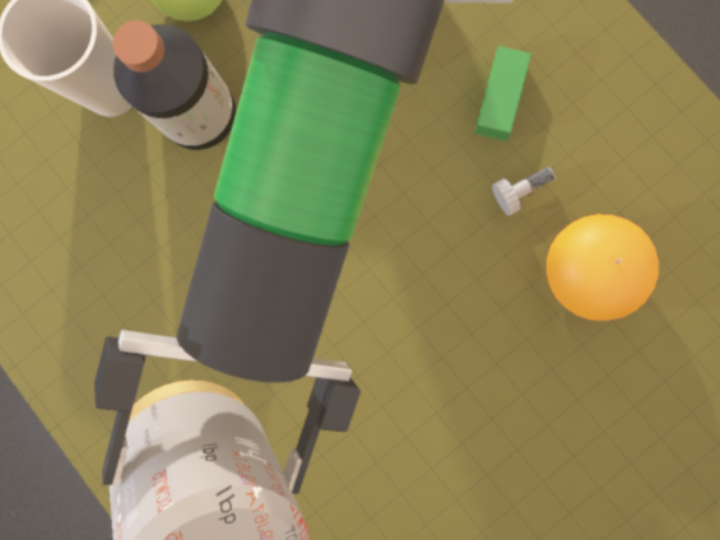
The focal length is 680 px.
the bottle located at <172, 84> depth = 47.7 centimeters.
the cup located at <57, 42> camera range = 54.6 centimeters.
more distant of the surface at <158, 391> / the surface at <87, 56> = The surface at <87, 56>.
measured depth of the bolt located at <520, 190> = 54.4 centimeters.
